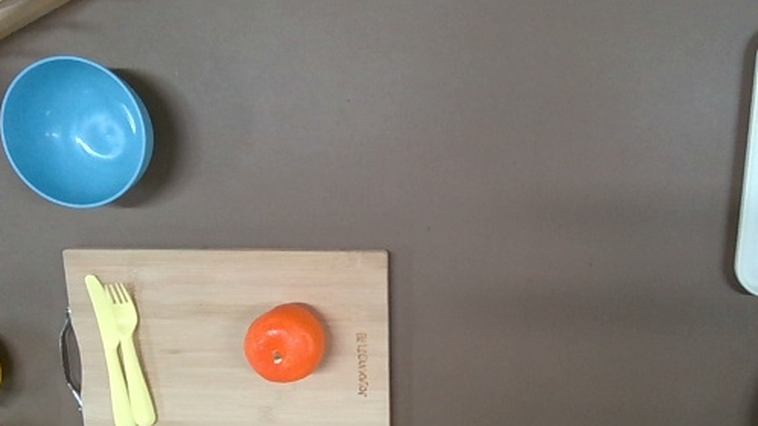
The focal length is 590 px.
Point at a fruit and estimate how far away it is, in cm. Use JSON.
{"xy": [286, 338], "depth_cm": 54.3}
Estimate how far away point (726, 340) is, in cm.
60.6
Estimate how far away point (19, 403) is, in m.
0.634
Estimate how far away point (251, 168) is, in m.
0.582
